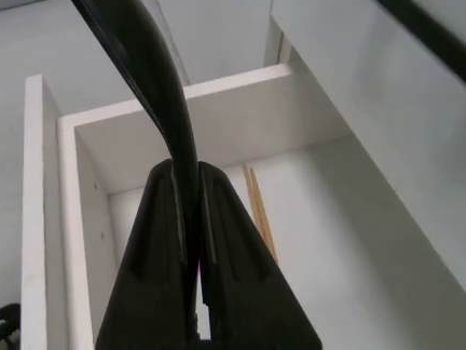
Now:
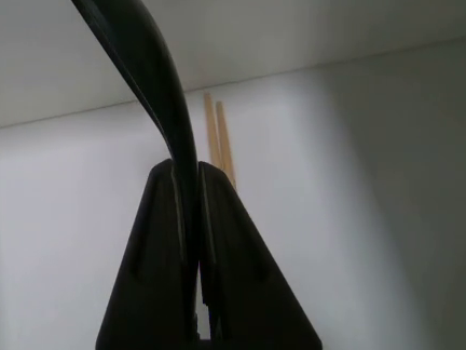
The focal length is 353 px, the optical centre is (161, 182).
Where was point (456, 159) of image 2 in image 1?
[386, 187]
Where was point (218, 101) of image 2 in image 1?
[251, 167]
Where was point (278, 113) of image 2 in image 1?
[283, 171]
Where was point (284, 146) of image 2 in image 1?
[288, 187]
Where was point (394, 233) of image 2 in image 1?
[353, 227]
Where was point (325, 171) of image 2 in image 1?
[311, 198]
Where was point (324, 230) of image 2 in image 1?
[313, 227]
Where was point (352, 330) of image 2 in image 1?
[333, 276]
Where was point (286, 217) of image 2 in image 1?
[292, 222]
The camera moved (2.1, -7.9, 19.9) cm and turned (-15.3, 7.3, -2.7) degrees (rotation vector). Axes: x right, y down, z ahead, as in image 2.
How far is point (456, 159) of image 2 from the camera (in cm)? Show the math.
Same point in image 1: (386, 187)
Lens distortion: too large to triangulate
Depth ≈ 22.1 cm
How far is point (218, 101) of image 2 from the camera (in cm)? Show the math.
Same point in image 1: (251, 167)
Lens distortion: small
Corrected for the turn = (251, 167) rotated by (15.3, -7.3, 2.7) degrees = (210, 74)
Parallax in y = 74 - 101 = -27 px
Pixels from centre = 74 - 182 = -108 px
Depth = (focal length * move down - pixels from centre * move ahead) / parallax = (353 * (-7.9) - (-108) * 19.9) / (-27) = (-2788.7 - (-2149.2)) / (-27) = -639.5 / (-27) = 23.7 cm
